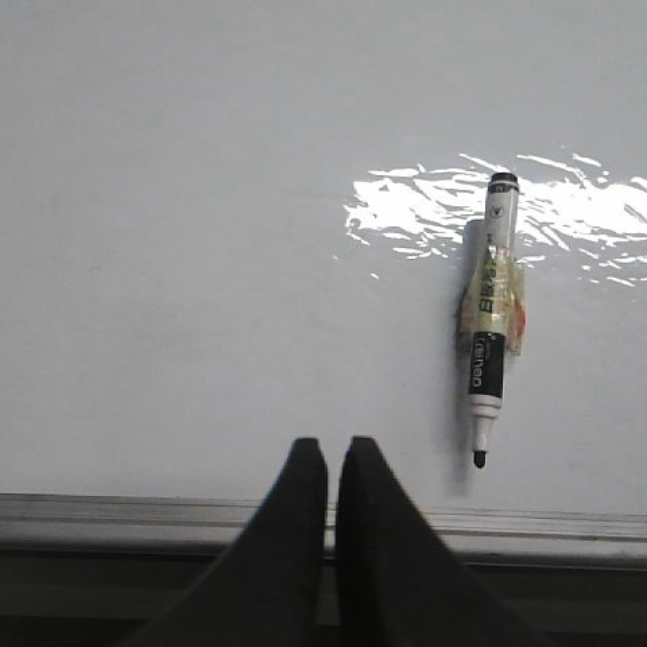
Operator: Is the marker located at (489, 289) still farther away than 300 mm along the line the tool tip is pointing? Reply YES or NO.
Robot: NO
Operator: Give me the side offset to the marker located at (489, 289), measured from the fingertips.
Robot: right 71 mm
